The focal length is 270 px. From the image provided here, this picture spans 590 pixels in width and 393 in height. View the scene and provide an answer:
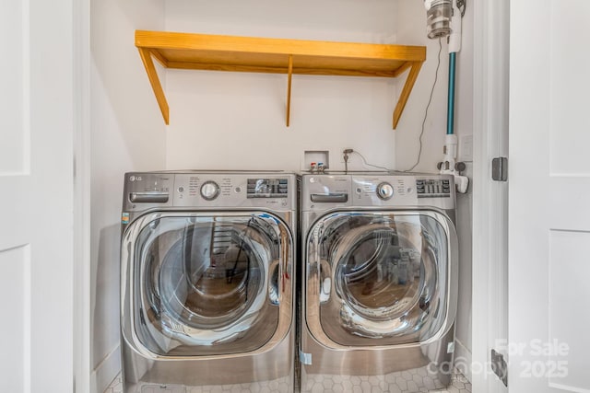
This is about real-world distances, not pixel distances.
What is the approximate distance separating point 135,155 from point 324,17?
5.26 ft

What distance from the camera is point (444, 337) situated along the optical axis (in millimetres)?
1183

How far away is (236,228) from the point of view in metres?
1.11

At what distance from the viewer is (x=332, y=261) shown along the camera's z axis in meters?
1.13

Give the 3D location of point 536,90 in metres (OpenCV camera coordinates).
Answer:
(0.82, -0.36, 0.92)

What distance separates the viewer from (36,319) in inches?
29.1

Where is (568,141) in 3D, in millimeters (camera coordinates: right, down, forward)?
(891, -180, 881)

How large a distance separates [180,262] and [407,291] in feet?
3.26

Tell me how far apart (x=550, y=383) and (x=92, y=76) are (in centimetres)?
206

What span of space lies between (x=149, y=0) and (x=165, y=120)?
2.32 ft

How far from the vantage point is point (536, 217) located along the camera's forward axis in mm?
924

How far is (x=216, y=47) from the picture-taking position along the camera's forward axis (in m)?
1.53

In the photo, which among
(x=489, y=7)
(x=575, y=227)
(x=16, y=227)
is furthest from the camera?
(x=489, y=7)

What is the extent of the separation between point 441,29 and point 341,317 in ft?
4.57

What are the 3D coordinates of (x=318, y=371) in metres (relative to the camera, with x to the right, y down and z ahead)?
(0.10, 0.74, 1.15)

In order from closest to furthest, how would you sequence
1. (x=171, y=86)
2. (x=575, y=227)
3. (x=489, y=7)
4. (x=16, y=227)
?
1. (x=16, y=227)
2. (x=575, y=227)
3. (x=489, y=7)
4. (x=171, y=86)

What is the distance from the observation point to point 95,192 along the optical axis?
1.13m

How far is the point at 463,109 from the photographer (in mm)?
1295

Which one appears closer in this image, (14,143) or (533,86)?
(14,143)

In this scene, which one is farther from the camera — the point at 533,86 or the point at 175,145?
the point at 175,145

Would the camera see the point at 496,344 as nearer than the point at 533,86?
No

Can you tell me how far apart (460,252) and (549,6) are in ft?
3.25

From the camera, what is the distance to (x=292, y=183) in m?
1.13
